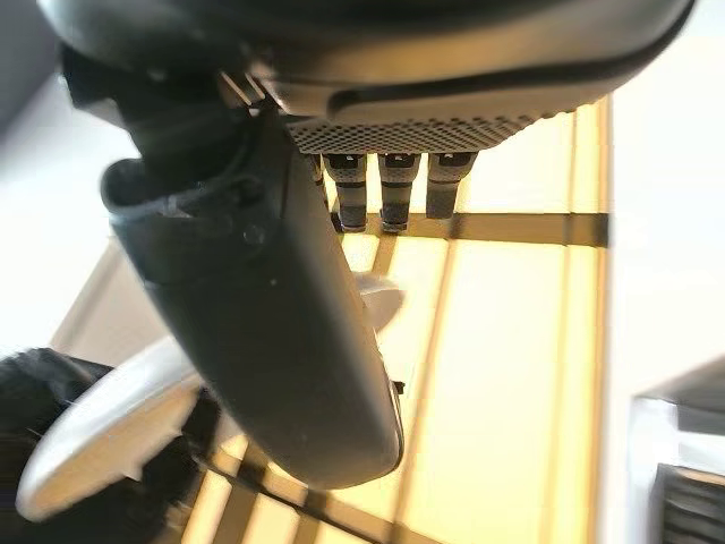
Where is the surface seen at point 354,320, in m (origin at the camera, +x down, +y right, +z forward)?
(0.008, -0.001, 0.071)

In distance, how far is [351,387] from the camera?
0.08 metres

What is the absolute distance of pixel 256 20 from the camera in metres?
0.04

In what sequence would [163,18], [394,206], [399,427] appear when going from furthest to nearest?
[394,206]
[399,427]
[163,18]

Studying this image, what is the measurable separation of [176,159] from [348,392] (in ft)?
0.18

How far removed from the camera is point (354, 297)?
0.07 meters

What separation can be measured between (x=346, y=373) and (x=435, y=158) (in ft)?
0.30

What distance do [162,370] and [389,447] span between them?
0.12 meters

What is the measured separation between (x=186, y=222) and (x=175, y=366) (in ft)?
0.44

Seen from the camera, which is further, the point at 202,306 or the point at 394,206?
the point at 394,206

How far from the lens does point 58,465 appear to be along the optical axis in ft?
0.51

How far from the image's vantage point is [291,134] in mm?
61

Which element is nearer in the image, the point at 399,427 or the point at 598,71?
the point at 598,71

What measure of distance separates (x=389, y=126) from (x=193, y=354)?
0.185 ft

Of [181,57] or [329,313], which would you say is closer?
[181,57]

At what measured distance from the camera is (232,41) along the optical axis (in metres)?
0.04

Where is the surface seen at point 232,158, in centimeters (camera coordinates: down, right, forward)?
(-1.8, -1.8, 5.0)

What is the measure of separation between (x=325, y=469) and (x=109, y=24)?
96 millimetres

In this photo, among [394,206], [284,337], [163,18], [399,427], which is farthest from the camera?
[394,206]

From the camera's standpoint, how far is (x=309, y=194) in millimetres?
60

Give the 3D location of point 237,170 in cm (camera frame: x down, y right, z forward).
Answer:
(-1.6, -1.8, 4.9)

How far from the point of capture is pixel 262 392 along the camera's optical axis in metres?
0.07

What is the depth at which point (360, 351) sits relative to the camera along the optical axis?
0.247ft
